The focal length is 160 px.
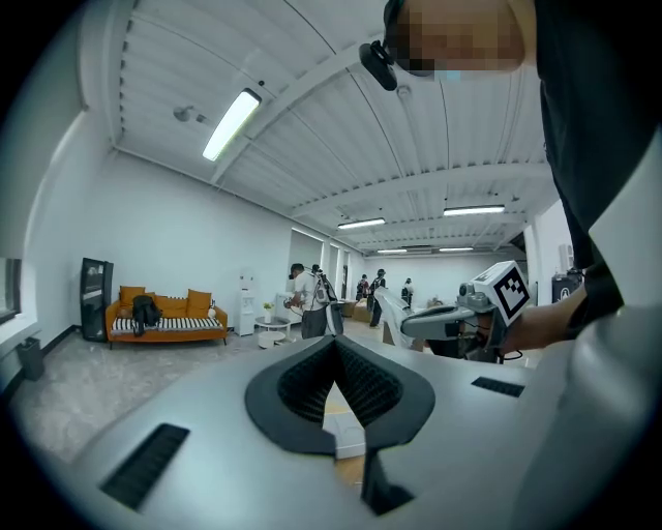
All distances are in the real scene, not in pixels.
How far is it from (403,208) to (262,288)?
376.3cm

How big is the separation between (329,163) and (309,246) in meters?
2.879

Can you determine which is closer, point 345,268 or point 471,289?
point 471,289

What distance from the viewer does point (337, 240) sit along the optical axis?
560.5 cm

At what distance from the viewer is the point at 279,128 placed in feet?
5.084

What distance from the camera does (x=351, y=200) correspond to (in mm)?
2871

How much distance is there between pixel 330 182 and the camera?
8.864 ft

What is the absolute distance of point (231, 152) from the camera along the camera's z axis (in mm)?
1713

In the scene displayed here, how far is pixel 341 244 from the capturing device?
18.834 ft

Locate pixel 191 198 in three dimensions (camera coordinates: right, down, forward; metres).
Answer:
(-2.554, -1.153, 2.167)

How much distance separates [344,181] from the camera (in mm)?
2640

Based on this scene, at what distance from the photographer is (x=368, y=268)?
6.189 metres

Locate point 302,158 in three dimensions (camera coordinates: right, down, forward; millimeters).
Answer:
(-448, -1566, 2116)

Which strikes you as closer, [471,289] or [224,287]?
[471,289]

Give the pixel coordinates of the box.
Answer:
(345,431)

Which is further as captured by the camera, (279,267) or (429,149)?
(279,267)

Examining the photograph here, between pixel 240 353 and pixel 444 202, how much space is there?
466.7 centimetres

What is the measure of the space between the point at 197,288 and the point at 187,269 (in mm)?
370
